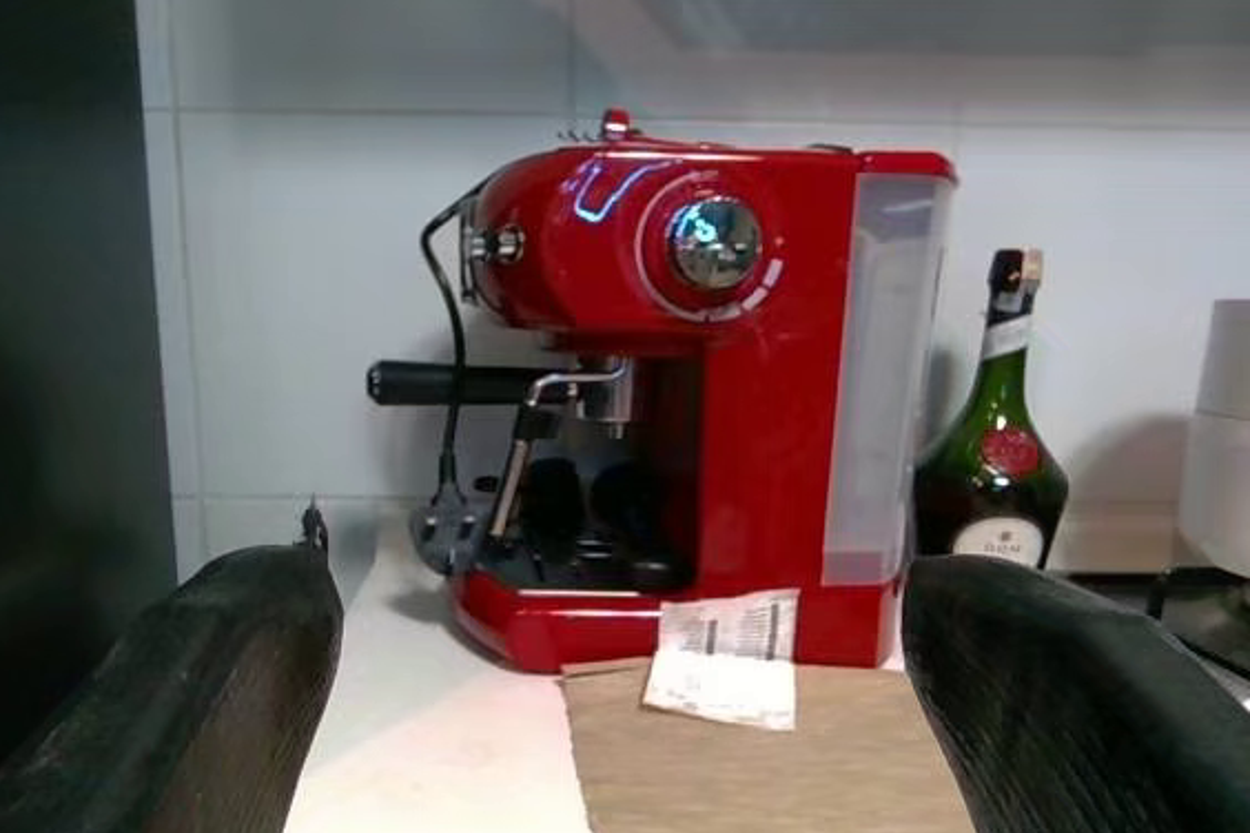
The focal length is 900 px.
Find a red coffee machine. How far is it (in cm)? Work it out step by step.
Position in the image: (697, 384)
Opposite edges: (375, 364), (917, 437)
Size in the image = √((917 − 375)² + (437 − 364)²) = 547 px
True size ≈ 31.6 cm
Depth = focal length × true size / size in the image = 900 × 31.6 / 547 = 52.0 cm
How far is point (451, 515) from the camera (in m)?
0.519
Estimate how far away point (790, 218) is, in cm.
44.3
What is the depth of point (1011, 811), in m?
0.079
